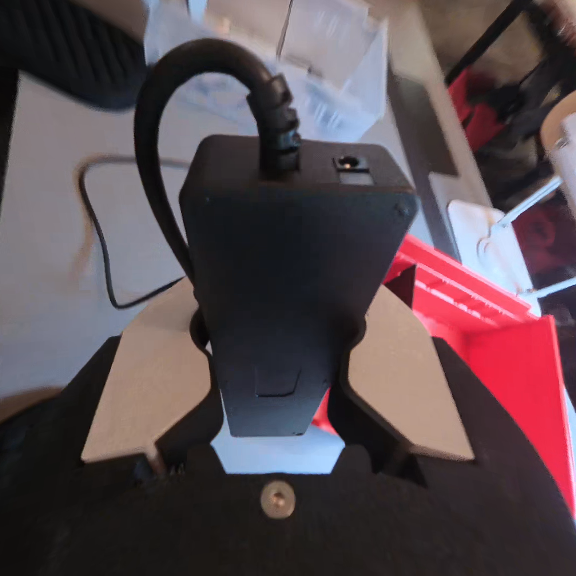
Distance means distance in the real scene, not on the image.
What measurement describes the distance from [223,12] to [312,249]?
1.941 ft

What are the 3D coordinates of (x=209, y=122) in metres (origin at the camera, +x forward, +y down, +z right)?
(0.400, -0.225, -0.109)

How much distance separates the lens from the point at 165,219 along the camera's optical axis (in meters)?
0.07

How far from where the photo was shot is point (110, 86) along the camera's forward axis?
33.7cm

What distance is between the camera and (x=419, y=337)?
0.297 feet

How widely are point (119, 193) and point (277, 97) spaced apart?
0.33 metres

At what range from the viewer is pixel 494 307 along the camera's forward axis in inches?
14.75

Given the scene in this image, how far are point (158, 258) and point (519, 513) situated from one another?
32.5cm

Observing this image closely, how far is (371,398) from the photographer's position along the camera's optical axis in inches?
2.79

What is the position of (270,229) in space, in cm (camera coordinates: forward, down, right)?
(6.1, -1.2, -0.4)

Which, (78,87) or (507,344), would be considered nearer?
(78,87)

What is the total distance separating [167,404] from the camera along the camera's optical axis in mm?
68

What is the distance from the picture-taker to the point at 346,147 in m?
0.07

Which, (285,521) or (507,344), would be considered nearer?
(285,521)

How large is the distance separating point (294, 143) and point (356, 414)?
61 mm

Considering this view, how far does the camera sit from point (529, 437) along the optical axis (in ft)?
1.09

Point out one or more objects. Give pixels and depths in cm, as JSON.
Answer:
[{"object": "black hub", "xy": [292, 265], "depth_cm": 6.9}]

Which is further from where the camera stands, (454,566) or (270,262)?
(270,262)
